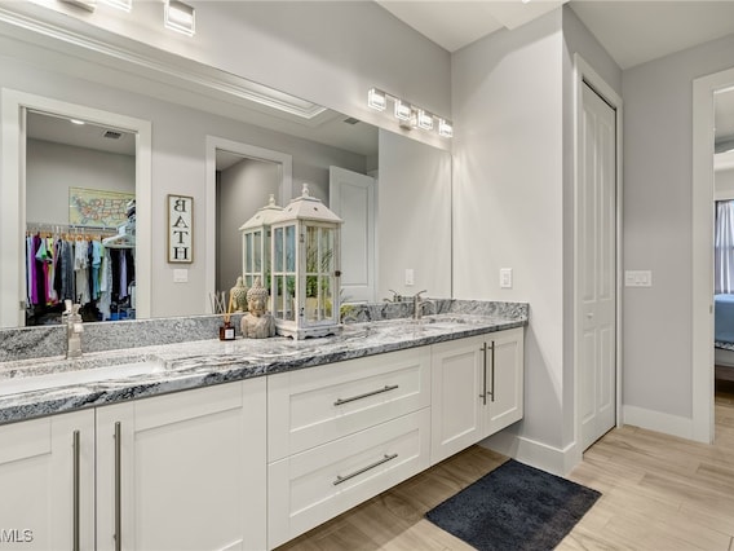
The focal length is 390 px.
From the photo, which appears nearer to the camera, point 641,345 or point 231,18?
point 231,18

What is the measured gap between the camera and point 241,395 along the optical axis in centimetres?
121

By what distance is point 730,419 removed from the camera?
317 cm

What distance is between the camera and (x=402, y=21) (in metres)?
2.52

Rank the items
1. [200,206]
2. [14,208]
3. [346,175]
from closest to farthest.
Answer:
1. [14,208]
2. [200,206]
3. [346,175]

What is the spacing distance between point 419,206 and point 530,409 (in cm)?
147

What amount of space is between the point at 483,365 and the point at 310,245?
3.76ft

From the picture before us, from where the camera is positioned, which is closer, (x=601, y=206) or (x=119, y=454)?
(x=119, y=454)

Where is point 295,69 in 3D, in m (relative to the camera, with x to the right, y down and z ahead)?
(-0.36, -1.03, 1.95)

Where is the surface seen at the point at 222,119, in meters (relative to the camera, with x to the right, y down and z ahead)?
(-0.64, -0.69, 1.73)

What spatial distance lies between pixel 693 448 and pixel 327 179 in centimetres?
296

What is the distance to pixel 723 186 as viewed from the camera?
239 inches

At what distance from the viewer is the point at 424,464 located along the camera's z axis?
1819mm

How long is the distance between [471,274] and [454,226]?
37 cm

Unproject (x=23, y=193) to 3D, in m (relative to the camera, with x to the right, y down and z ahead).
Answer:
(-1.12, -0.27, 1.26)

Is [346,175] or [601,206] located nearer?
[346,175]

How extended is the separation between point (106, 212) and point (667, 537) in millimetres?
2674

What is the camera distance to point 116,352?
140 cm

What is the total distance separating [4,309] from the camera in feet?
4.05

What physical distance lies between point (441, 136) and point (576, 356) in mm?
1684

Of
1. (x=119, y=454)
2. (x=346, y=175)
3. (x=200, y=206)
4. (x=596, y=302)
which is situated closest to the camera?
(x=119, y=454)

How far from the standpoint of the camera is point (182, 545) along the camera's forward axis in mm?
1112

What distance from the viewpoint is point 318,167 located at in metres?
2.07
